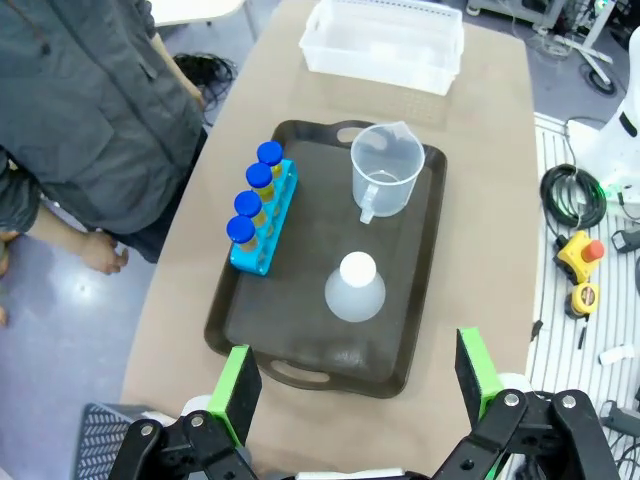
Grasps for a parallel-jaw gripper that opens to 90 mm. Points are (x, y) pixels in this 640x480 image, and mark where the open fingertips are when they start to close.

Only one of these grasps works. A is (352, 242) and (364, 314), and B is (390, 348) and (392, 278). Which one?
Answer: A

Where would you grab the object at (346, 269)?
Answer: [[334, 250], [394, 282]]

